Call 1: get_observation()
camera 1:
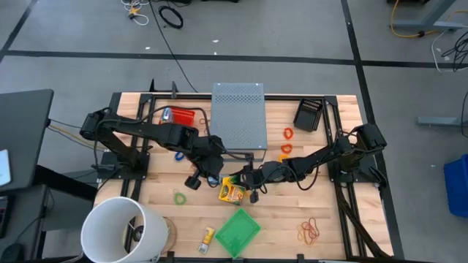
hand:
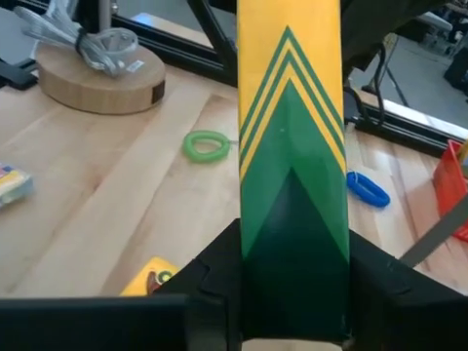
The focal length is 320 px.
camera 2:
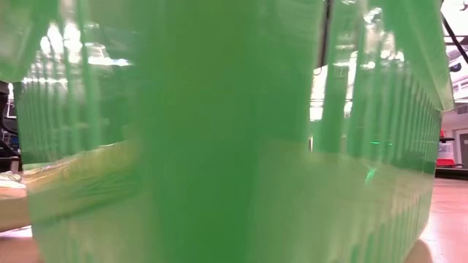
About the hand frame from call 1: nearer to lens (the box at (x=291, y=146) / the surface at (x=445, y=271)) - The box at (x=291, y=146)
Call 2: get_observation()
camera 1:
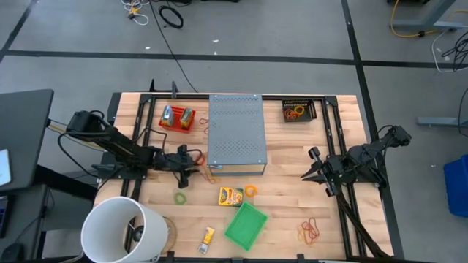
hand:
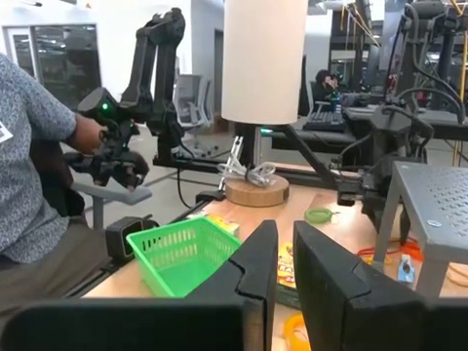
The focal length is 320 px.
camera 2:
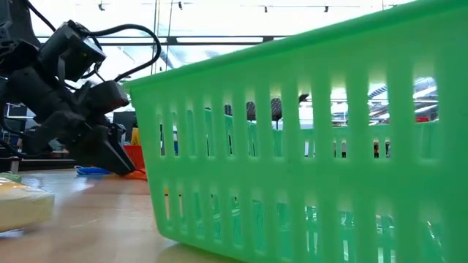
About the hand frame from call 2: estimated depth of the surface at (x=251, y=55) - 56.6cm
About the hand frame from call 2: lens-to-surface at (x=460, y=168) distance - 37.4cm
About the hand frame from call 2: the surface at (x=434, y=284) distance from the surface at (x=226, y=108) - 49.4cm
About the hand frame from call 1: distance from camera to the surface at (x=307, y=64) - 7.4cm
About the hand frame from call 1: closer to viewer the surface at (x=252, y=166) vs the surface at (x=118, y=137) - The surface at (x=252, y=166)
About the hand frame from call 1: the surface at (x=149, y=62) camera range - 40.8cm
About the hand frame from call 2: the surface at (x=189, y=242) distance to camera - 45.2cm
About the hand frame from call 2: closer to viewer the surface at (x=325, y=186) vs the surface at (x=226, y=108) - The surface at (x=226, y=108)
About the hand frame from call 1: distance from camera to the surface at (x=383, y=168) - 43.1cm
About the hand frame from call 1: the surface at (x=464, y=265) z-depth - 32.6cm
